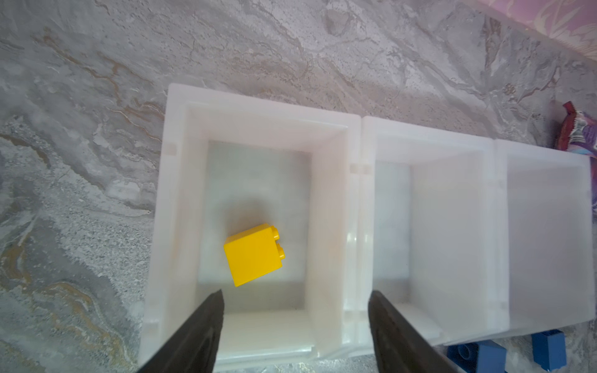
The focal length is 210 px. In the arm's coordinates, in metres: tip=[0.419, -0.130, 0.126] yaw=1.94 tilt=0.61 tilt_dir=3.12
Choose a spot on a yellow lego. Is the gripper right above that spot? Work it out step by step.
Yellow lego: pixel (253, 251)
Where the gripper would land: (269, 260)
Offset right in the picture ≈ -0.013 m
Offset up in the picture ≈ 0.006 m
Picture right, in the arm's axes = (cos(yaw), sin(yaw)) = (cos(1.94), sin(1.94)) = (-0.361, 0.933)
Picture up, in the arm's axes = (-sin(yaw), cos(yaw)) = (-0.933, -0.361)
Move = offset right · picture right + offset up · picture up = -0.013 · (-0.361, 0.933) + 0.006 · (-0.933, -0.361) = (-0.001, -0.014) m
Target = tip + move = (0.419, -0.130) + (-0.001, -0.014) = (0.418, -0.144) m
Distance to move = √((-0.001)² + (-0.014)²) = 0.014 m
Lined up (within 0.02 m)? 0.014 < 0.02, so yes
